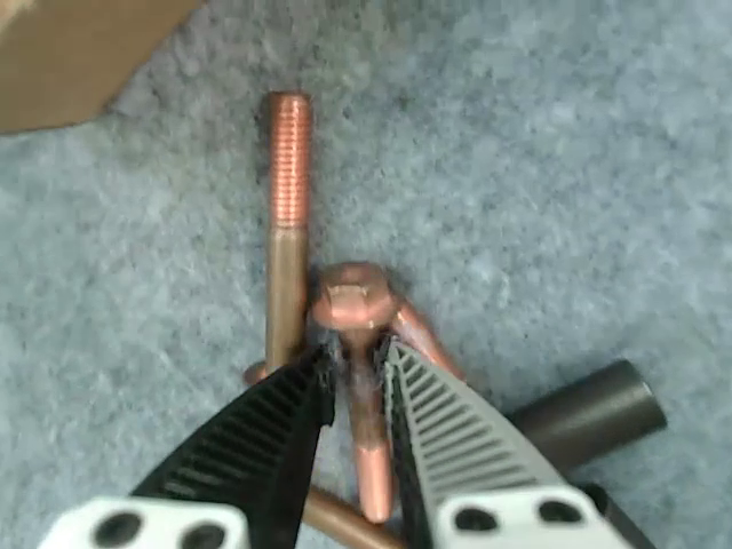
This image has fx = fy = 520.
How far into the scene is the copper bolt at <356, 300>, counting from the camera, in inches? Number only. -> 4.4
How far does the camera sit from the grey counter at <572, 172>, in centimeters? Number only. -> 11.5
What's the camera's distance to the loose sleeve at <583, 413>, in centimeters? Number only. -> 12.2
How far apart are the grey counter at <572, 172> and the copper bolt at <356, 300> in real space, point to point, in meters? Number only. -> 0.056
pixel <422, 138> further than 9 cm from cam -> Yes
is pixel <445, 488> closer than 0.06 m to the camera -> No
